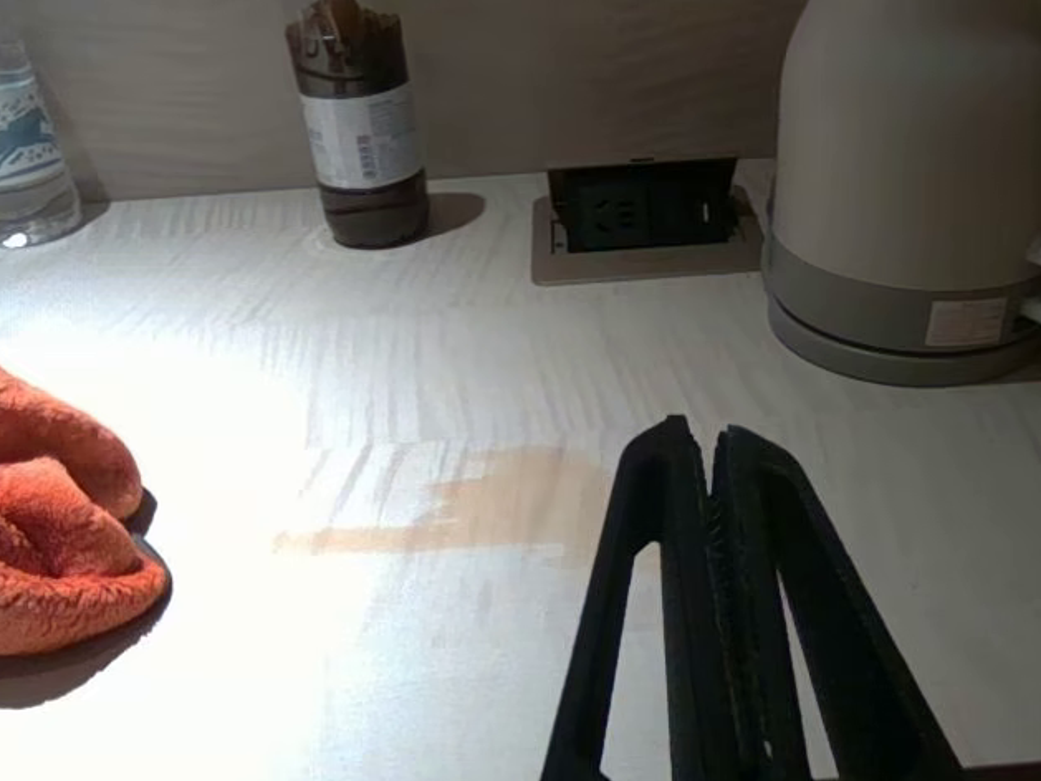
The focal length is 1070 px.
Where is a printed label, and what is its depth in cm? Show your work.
Position in the image: (366, 144)
Opposite edges: (311, 146), (416, 131)
Size in pixels = sqrt((416 - 311)^2 + (146 - 131)^2) = 106 px
True size: about 6.1 cm
Distance = focal length * true size / size in pixels = 1070 * 6.1 / 106 = 61.6 cm
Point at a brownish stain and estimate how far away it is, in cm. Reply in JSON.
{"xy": [528, 500], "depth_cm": 44.6}
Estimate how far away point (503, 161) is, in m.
0.73
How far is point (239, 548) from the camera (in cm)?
42.9
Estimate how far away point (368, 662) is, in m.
0.38
